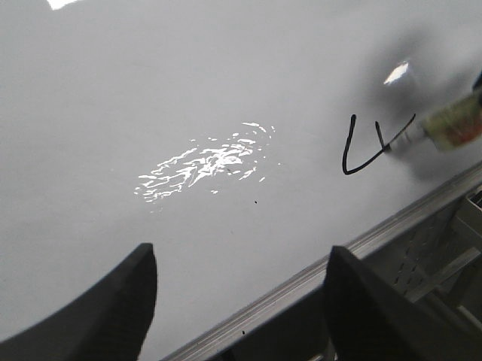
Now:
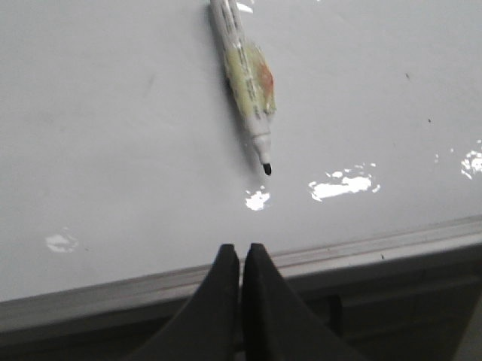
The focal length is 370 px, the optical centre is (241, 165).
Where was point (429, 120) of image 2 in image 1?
[255, 202]
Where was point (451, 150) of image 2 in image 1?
[279, 221]
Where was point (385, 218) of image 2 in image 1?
[240, 295]
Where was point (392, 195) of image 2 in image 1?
[241, 274]
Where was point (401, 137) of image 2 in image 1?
[236, 223]
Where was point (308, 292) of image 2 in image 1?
out of view
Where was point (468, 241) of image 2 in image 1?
[306, 291]
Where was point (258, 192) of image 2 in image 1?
hidden
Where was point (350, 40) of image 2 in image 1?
[171, 153]
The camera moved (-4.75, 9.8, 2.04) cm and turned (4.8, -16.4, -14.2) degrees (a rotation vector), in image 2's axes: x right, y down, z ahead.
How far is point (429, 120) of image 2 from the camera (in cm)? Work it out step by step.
In image 1: (255, 202)
Lens distortion: small
With the camera's turn undone = (255, 202) rotated by (-4.8, 16.4, 14.2) degrees = (351, 252)
Shift in y = 252 - 120 = 132 px
Pixels from centre = 252 - 165 = 87 px
Depth = (focal length * move down - pixels from centre * move ahead) / shift = (370 * 9.8 - 87 * 2.04) / 132 = (3626 - 177.48) / 132 = 3448.52 / 132 = 26.1 cm
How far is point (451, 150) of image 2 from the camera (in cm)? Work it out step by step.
In image 1: (279, 221)
Lens distortion: small
With the camera's turn undone = (279, 221) rotated by (-4.8, 16.4, 14.2) degrees = (372, 280)
Shift in y = 280 - 150 = 130 px
Pixels from centre = 280 - 165 = 115 px
Depth = (focal length * move down - pixels from centre * move ahead) / shift = (370 * 9.8 - 115 * 2.04) / 130 = (3626 - 234.6) / 130 = 3391.4 / 130 = 26.1 cm
